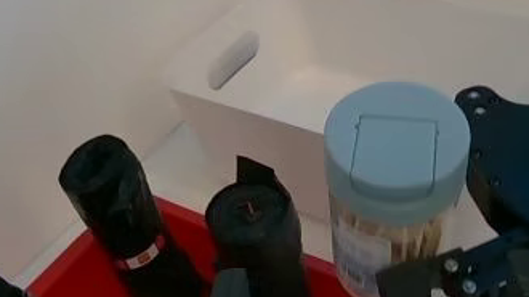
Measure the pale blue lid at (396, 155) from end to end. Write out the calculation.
True span ≈ 5.1 cm
Edges: (396, 82), (396, 225)
Span in pixels = 225 − 82 = 143 px
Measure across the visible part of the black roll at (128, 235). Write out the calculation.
True span ≈ 3.8 cm
Edges: (107, 249), (161, 215)
Span in pixels = √((161 − 107)² + (249 − 215)²) = 64 px
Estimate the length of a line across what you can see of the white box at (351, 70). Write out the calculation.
True span ≈ 25.8 cm
Edges: (207, 151), (466, 6)
Span in pixels = √((466 − 207)² + (151 − 6)²) = 297 px
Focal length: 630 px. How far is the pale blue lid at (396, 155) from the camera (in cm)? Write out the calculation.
Distance from the camera = focal length × true span / span in pixels = 630 × 5.1 / 143 = 22.5 cm
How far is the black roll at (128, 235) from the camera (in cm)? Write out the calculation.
Distance from the camera = focal length × true span / span in pixels = 630 × 3.8 / 64 = 37.4 cm
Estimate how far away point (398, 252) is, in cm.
21.7
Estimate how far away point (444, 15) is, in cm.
57.2
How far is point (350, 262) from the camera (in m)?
0.232
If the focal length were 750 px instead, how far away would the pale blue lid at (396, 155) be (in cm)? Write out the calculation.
Distance from the camera = focal length × true span / span in pixels = 750 × 5.1 / 143 = 26.7 cm
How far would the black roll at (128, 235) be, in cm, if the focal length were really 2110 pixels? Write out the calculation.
Distance from the camera = focal length × true span / span in pixels = 2110 × 3.8 / 64 = 125.3 cm
